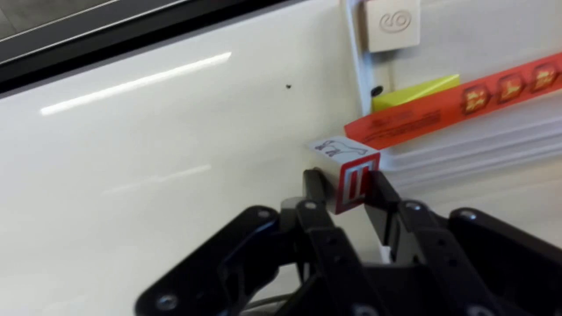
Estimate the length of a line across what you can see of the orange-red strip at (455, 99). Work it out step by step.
Actual size ≈ 2.5 cm
Endpoints: (451, 87), (462, 120)
Apparent size = sqrt((462 - 451)^2 + (120 - 87)^2) = 35 px
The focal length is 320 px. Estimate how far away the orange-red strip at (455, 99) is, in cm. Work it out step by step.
Depth = focal length * actual size / apparent size = 320 * 2.5 / 35 = 22.9 cm
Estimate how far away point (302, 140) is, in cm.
28.8
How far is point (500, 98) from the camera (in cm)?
22.8
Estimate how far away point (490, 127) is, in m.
0.249
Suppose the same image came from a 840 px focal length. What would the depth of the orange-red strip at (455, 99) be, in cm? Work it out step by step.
Depth = focal length * actual size / apparent size = 840 * 2.5 / 35 = 60.0 cm
